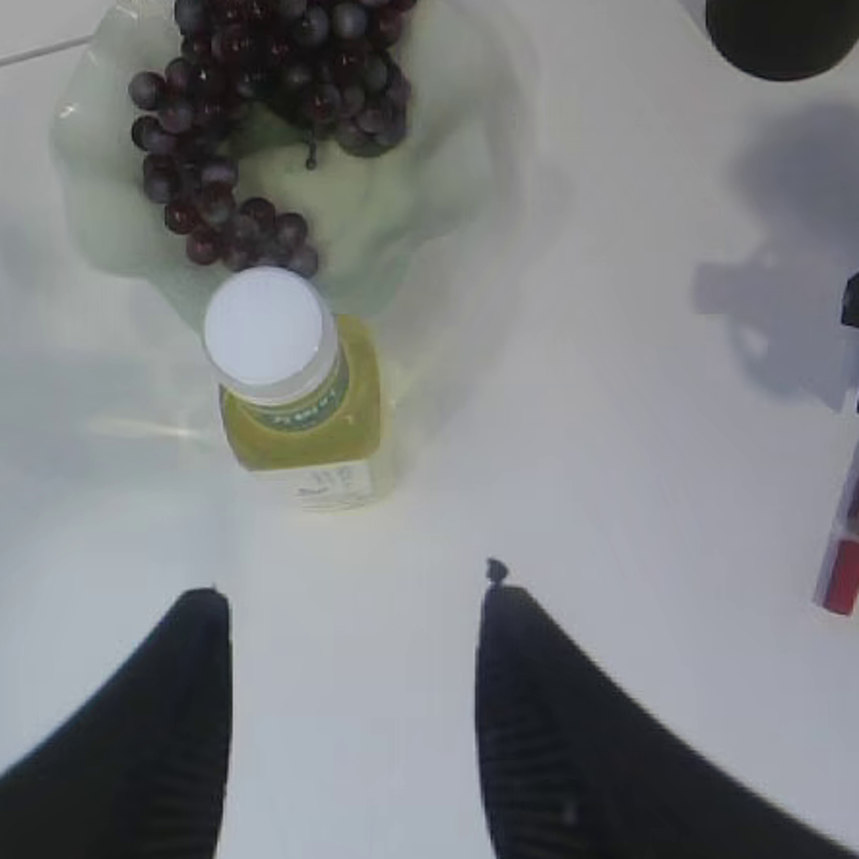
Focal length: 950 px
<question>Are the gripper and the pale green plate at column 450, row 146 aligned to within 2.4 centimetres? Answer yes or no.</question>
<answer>no</answer>
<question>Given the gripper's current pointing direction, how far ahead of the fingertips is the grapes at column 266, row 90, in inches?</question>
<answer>roughly 15.6 inches</answer>
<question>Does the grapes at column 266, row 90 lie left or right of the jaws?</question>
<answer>left</answer>
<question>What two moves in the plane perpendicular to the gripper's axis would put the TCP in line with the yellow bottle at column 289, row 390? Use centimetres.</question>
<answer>1.7 centimetres to the left / 2.8 centimetres down</answer>
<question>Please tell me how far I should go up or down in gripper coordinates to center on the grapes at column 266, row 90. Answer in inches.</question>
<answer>1.9 inches up</answer>
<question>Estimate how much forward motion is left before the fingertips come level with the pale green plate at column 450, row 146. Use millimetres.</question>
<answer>roughly 391 millimetres</answer>
